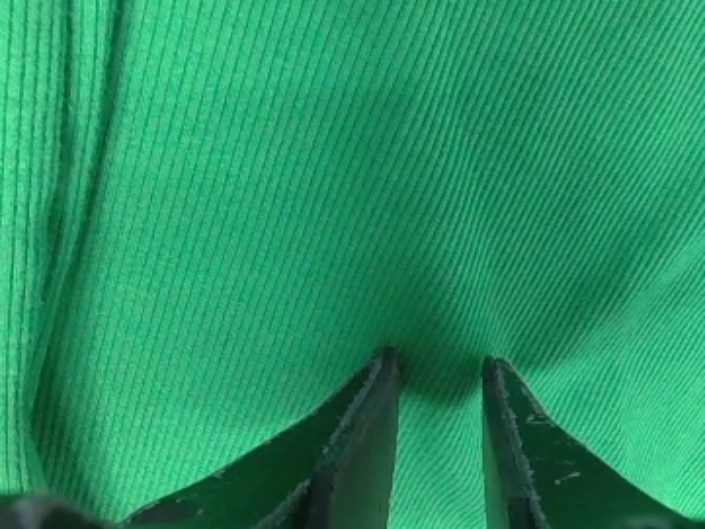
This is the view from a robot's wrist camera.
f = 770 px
> With 4 centimetres more along my pointing direction, would I still be short of the green fabric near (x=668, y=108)? Yes or no?
No.
> Identify whether the green fabric is left or right of the gripper in the image.
Right.
